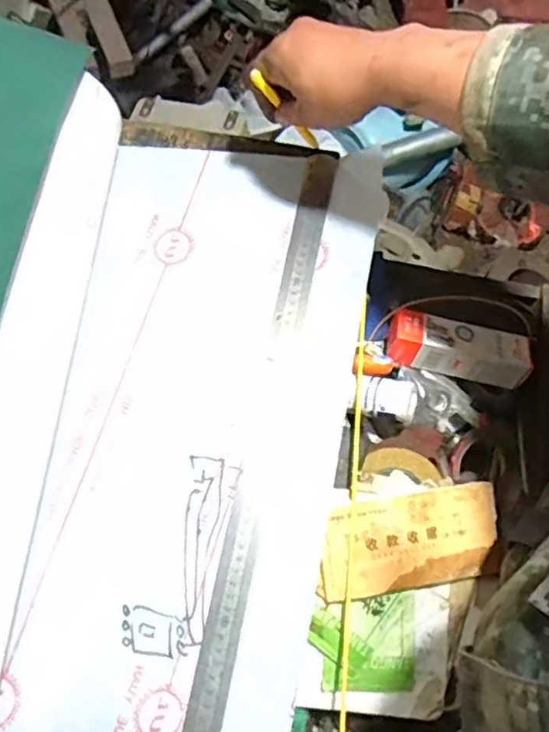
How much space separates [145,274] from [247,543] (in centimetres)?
26.5

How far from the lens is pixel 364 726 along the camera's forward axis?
58.4cm

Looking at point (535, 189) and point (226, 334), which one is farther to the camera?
point (226, 334)

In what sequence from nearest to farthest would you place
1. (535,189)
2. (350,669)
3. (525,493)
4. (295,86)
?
1. (535,189)
2. (295,86)
3. (350,669)
4. (525,493)

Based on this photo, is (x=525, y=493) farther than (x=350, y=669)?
Yes

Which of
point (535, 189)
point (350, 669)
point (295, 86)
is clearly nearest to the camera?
point (535, 189)

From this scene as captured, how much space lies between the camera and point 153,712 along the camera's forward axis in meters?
0.47

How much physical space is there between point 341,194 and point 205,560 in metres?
0.36

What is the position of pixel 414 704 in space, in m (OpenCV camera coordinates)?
(0.129, 0.313, 0.555)

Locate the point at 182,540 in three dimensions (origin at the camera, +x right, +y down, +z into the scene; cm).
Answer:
(-7.6, 14.5, 51.3)

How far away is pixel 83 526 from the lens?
0.52 m

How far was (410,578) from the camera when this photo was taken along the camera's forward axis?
1.863 ft

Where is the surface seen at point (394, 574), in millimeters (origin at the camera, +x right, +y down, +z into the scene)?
(112, 194, 562)

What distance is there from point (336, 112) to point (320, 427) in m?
0.27

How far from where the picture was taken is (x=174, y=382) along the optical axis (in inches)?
21.77

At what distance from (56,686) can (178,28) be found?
1.45m

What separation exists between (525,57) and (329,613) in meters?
0.46

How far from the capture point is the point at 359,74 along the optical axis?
0.45 m

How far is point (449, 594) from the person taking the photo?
58.3cm

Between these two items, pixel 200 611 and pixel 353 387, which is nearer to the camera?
pixel 200 611

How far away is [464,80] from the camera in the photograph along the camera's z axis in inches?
15.57

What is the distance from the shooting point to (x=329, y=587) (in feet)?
1.82

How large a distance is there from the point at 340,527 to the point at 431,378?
0.20 m
